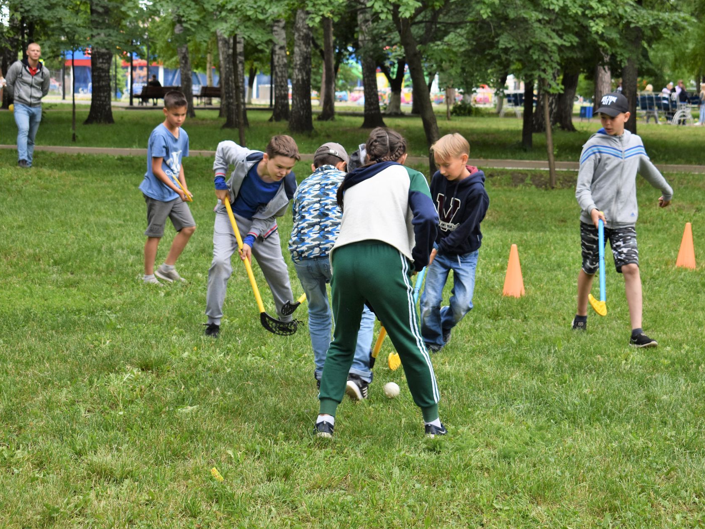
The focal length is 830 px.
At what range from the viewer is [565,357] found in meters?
6.22

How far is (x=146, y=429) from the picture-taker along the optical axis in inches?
182

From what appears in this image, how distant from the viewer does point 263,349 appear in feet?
20.4

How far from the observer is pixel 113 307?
7338 mm

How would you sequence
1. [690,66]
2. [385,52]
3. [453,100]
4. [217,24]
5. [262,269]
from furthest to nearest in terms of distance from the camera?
[453,100], [690,66], [385,52], [217,24], [262,269]

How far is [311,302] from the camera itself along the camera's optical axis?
17.2ft

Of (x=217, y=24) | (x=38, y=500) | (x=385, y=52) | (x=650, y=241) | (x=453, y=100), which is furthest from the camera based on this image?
(x=453, y=100)

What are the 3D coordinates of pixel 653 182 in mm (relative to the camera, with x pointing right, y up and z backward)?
(2482, 677, -6849)

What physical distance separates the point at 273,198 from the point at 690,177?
12.6m

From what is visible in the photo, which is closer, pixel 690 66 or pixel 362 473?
pixel 362 473

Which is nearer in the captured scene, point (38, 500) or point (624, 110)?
point (38, 500)

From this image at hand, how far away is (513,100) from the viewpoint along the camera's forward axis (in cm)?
4877

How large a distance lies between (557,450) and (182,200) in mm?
4767

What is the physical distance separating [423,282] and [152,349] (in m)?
3.05

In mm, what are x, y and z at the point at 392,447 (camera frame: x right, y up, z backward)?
(219, -997, -4513)

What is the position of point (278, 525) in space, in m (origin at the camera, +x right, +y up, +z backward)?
(-0.33, -1.16, -3.69)

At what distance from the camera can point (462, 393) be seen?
536 cm

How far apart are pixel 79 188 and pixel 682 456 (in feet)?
37.2

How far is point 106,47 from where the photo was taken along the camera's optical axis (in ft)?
63.7

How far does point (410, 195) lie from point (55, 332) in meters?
3.50

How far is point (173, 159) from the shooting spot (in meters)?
7.92

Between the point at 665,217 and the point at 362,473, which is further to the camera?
the point at 665,217

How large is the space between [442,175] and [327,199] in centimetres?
134
